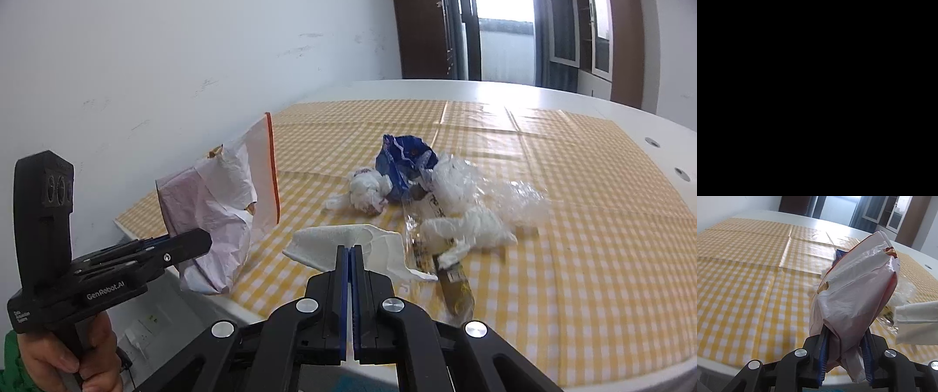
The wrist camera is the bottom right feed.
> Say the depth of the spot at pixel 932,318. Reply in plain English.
Looking through the camera, the spot at pixel 932,318 is about 14.6 centimeters away.
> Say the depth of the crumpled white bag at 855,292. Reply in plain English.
Looking through the camera, the crumpled white bag at 855,292 is about 9.7 centimeters away.
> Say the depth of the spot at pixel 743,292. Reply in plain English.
Looking through the camera, the spot at pixel 743,292 is about 27.7 centimeters away.
